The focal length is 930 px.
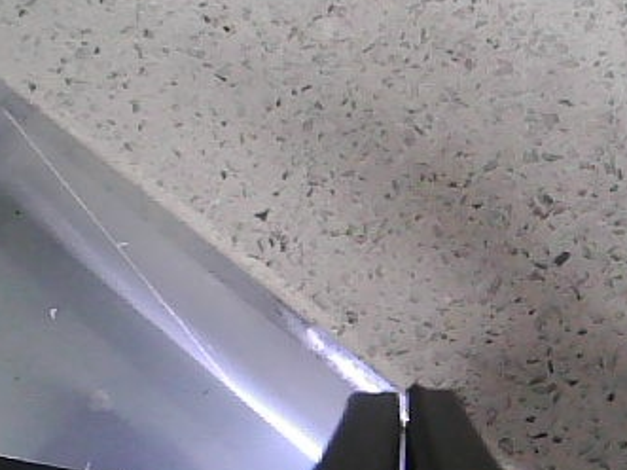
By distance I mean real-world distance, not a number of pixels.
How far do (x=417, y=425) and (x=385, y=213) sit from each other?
110 mm

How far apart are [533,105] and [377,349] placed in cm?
7.0

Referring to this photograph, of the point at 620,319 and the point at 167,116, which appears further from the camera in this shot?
the point at 167,116

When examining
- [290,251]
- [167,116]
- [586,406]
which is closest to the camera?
[586,406]

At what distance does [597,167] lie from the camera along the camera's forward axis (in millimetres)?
205

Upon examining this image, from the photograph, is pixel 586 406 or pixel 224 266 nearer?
pixel 586 406

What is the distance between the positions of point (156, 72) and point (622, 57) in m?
0.11

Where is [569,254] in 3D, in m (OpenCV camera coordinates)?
(0.055, 0.004, 0.197)

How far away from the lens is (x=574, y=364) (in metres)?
0.19

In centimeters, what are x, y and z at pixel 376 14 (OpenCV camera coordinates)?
(1.6, -5.5, 23.4)

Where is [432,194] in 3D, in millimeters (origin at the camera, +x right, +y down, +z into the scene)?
(27, -9, 208)

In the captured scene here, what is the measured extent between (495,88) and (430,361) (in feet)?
0.23

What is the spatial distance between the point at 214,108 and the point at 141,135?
0.02 meters

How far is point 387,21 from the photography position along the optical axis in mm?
232

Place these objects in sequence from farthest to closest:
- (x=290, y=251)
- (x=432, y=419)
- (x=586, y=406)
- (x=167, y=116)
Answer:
1. (x=167, y=116)
2. (x=290, y=251)
3. (x=586, y=406)
4. (x=432, y=419)

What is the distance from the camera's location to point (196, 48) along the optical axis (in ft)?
0.78

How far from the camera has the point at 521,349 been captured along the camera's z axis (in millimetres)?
189

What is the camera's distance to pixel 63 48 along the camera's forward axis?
241 millimetres

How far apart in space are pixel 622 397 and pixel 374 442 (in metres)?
0.10

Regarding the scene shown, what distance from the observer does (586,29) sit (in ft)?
0.73

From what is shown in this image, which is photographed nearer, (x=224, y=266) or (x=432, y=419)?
(x=432, y=419)

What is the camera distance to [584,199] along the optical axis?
0.20 meters

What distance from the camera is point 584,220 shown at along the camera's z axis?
0.655ft
